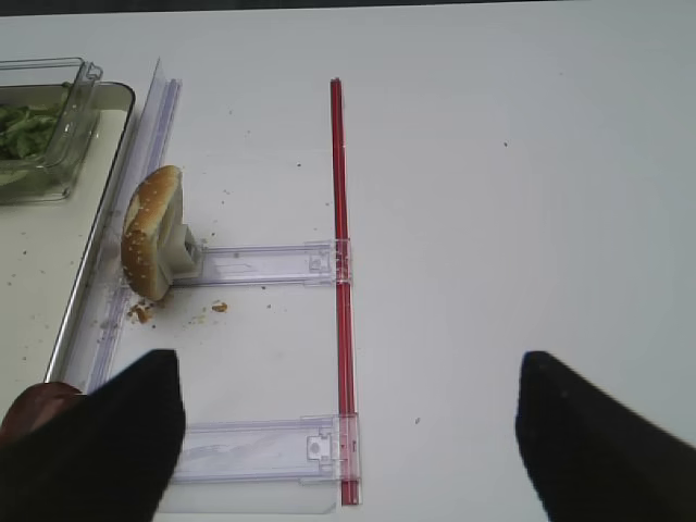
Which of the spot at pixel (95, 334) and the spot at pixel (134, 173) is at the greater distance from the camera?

The spot at pixel (134, 173).

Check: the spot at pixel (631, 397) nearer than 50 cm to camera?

Yes.

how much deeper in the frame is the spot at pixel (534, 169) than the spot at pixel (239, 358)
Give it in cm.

~10.5 cm.

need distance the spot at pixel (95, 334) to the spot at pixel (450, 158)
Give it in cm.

~32.0 cm.

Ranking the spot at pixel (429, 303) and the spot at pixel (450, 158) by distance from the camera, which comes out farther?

The spot at pixel (450, 158).

